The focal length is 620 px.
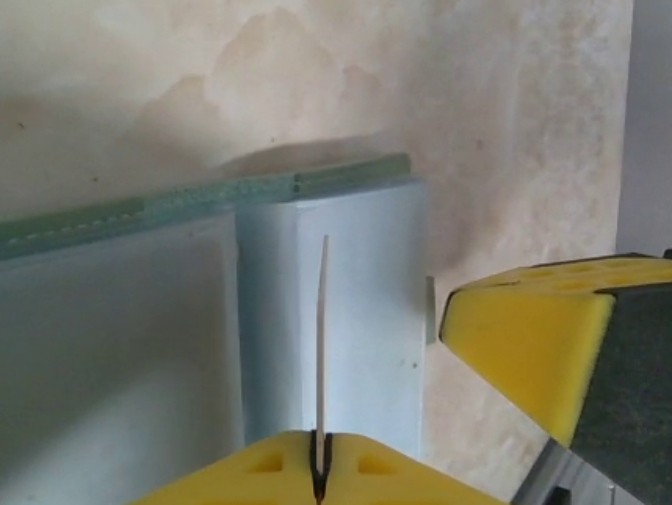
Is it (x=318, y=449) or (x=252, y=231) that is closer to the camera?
(x=318, y=449)

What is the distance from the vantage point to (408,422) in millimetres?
184

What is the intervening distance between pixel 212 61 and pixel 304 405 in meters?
0.079

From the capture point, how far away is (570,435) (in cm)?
13.9

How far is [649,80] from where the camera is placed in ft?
1.750

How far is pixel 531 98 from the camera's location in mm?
295

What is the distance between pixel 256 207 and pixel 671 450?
108 millimetres

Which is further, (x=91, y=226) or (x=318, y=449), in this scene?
(x=91, y=226)

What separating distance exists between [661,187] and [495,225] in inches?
13.95

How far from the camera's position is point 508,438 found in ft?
1.096

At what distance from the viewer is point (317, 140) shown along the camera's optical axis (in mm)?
161

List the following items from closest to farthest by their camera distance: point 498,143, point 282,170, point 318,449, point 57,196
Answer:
1. point 318,449
2. point 57,196
3. point 282,170
4. point 498,143

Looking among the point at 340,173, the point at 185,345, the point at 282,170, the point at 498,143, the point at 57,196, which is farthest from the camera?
the point at 498,143

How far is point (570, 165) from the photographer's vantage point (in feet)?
1.199

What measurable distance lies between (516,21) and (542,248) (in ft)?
0.421

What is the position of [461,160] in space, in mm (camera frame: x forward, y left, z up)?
(237, -48, 35)

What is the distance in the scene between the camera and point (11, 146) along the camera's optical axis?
9.6 centimetres

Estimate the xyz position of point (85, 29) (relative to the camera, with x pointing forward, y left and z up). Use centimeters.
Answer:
(10.3, 4.3, 3.8)

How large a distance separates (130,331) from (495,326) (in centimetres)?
8.6

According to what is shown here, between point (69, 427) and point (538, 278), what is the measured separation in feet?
0.389

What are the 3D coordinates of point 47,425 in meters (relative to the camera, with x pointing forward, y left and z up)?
(0.102, 0.049, -0.029)

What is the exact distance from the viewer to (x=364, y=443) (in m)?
0.086

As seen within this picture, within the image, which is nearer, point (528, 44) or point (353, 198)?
point (353, 198)
